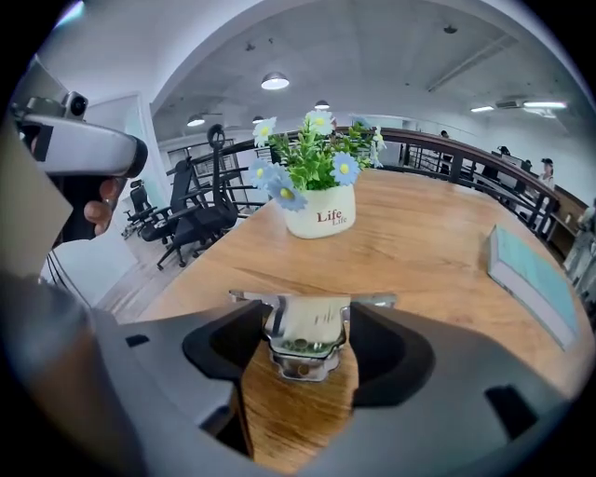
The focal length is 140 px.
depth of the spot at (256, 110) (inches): 175.4
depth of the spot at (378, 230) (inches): 8.9
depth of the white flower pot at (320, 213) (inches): 7.7
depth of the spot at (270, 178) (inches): 5.6
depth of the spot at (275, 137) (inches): 4.9
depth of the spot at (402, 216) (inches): 10.2
